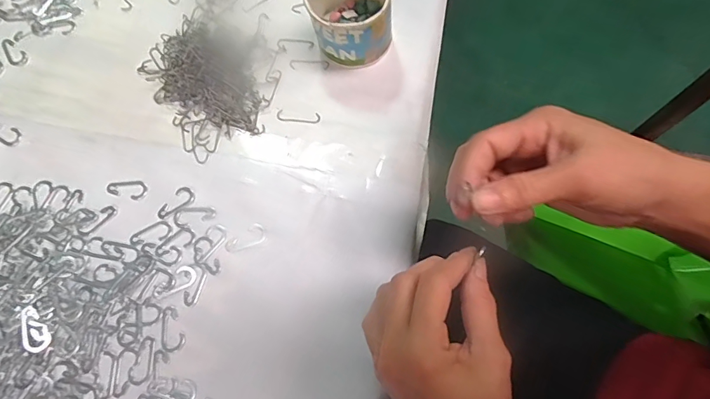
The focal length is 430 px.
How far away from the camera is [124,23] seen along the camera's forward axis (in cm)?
47.1

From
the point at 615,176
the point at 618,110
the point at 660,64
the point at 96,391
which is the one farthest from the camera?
the point at 618,110

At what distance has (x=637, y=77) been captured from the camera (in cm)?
179.3

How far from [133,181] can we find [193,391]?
0.198m

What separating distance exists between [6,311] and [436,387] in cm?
35.3

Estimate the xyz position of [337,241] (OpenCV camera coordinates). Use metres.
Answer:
(-0.016, 0.038, 0.381)

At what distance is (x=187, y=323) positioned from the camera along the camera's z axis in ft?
1.161

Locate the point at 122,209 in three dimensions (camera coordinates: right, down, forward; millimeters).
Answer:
(-213, 10, 389)

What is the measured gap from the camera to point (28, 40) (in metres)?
0.458

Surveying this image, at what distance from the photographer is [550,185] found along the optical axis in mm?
219

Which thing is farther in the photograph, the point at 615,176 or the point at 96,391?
the point at 96,391

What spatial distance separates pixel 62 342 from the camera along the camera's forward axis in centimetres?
34.4

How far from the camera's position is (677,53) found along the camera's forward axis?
1.682m

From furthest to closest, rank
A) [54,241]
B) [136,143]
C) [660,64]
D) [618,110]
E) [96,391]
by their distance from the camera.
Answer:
1. [618,110]
2. [660,64]
3. [136,143]
4. [54,241]
5. [96,391]

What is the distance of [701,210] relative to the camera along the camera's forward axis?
0.231m

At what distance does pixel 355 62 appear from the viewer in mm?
445

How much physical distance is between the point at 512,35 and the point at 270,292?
182.8 centimetres

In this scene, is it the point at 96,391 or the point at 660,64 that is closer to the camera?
the point at 96,391

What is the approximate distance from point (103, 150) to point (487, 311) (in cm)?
38.0

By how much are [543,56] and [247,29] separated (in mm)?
1737

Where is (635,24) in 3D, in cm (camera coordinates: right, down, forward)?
(110.7, -69.1, 167.9)

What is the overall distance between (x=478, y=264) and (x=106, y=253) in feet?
1.037
